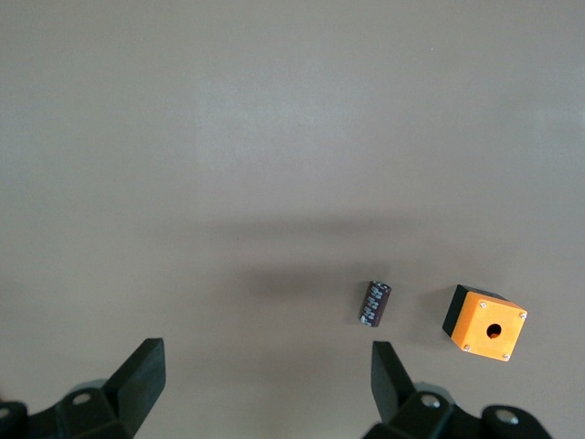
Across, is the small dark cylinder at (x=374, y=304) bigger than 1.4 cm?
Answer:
Yes.
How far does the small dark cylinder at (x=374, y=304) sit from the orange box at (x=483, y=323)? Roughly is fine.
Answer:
15 cm.
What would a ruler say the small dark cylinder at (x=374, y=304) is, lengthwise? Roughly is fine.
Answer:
7 cm.
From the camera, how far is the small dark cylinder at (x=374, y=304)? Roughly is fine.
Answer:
51 cm.
